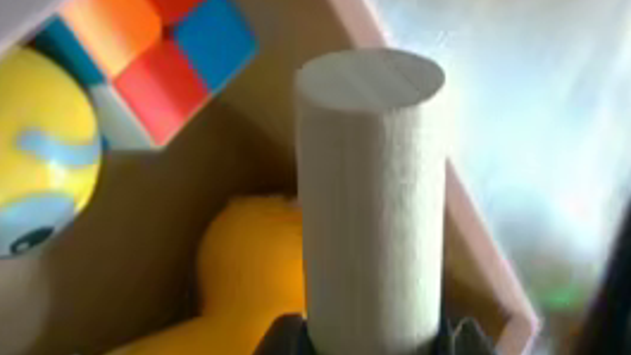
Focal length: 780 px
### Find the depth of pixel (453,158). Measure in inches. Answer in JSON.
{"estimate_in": 16.2}

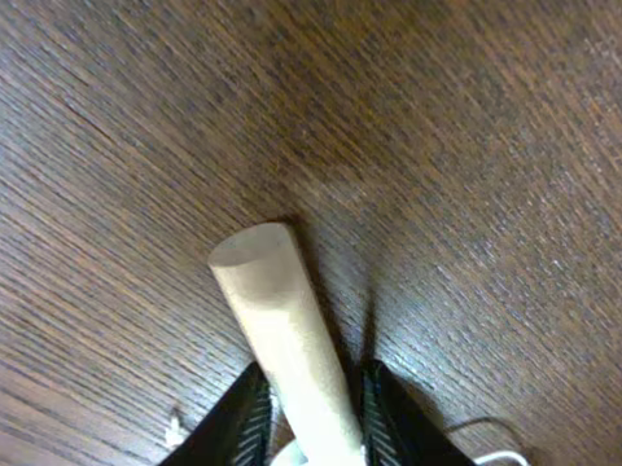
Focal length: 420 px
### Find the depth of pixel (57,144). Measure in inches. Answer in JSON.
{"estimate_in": 3.2}

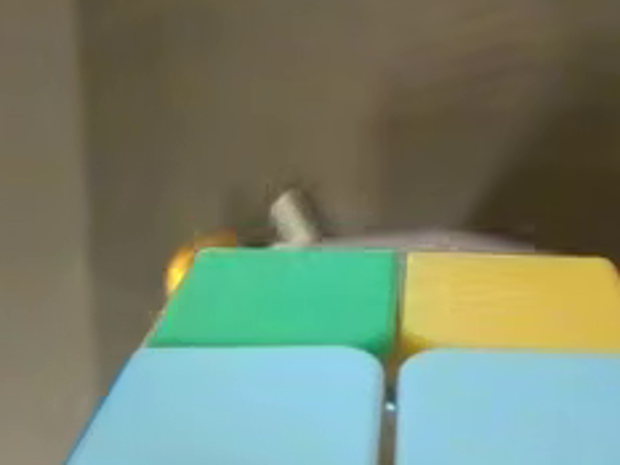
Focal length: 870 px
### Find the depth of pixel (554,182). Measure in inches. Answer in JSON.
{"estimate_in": 14.6}

